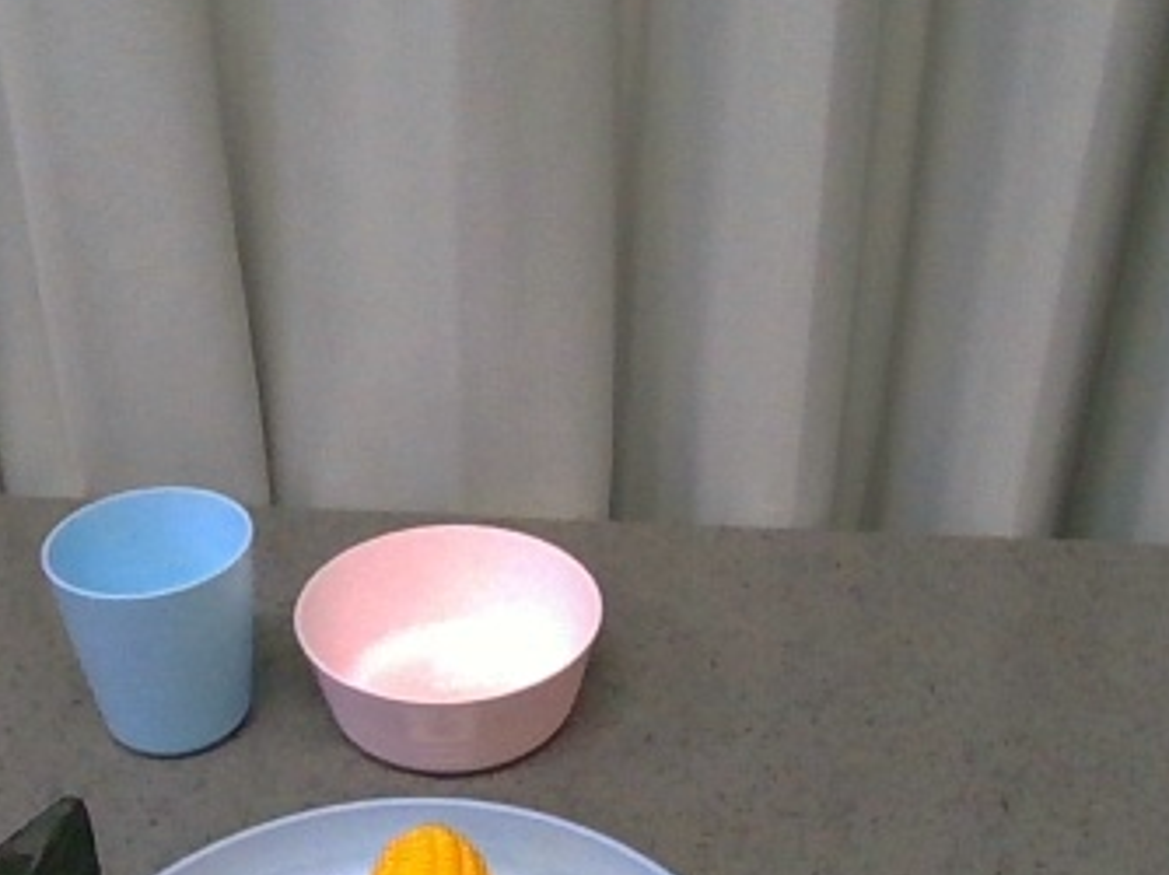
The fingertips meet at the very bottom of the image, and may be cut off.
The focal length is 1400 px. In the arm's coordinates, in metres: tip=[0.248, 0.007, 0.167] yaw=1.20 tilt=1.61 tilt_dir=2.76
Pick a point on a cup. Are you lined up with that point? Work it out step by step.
Cup: at (159, 607)
Going straight down, the gripper lands: below the image
Error right in the image ≈ -0.146 m
Error up in the image ≈ 0.349 m
Image right, in the arm's axes = (cos(yaw), sin(yaw)) = (cos(1.20), sin(1.20)) = (0.362, 0.932)
Image up, in the arm's axes = (-sin(yaw), cos(yaw)) = (-0.932, 0.362)
Move = error right · image right + error up · image up = -0.146 · (0.362, 0.932) + 0.349 · (-0.932, 0.362) = (-0.378, -0.010) m
Goal = tip + move = (0.248, 0.007) + (-0.378, -0.010) = (-0.130, -0.003) m
Length of the move = √((-0.378)² + (-0.010)²) = 0.378 m
Lined up (within 0.02 m)? 0.378 ≥ 0.02, so no
